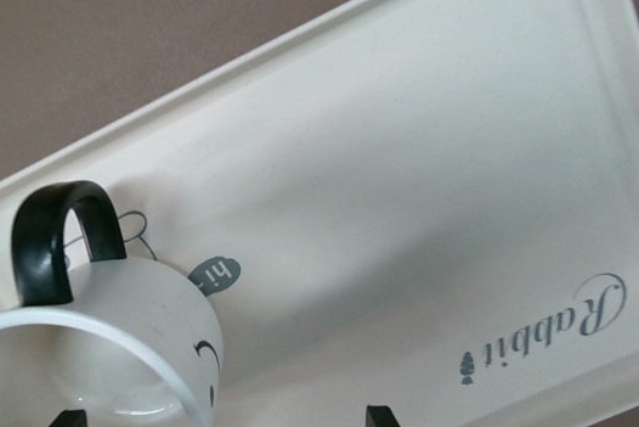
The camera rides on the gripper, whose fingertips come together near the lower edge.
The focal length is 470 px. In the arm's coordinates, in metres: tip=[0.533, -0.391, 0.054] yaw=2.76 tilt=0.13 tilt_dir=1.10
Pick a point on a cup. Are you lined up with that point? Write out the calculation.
Cup: pixel (151, 321)
Spot straight below the gripper: (238, 341)
Gap right in the picture ≈ -0.023 m
Gap up in the picture ≈ 0.038 m
Picture right, in the arm's axes = (cos(yaw), sin(yaw)) = (cos(2.76), sin(2.76)) = (-0.928, 0.372)
Picture up, in the arm's axes = (-sin(yaw), cos(yaw)) = (-0.372, -0.928)
Move = gap right × picture right + gap up × picture up = -0.023 × (-0.928, 0.372) + 0.038 × (-0.372, -0.928) = (0.007, -0.044) m
New position = tip + move = (0.533, -0.391) + (0.007, -0.044) = (0.540, -0.435) m
Distance to move = √(0.007² + (-0.044)²) = 0.045 m
Lined up (within 0.02 m)? 0.045 ≥ 0.02, so no
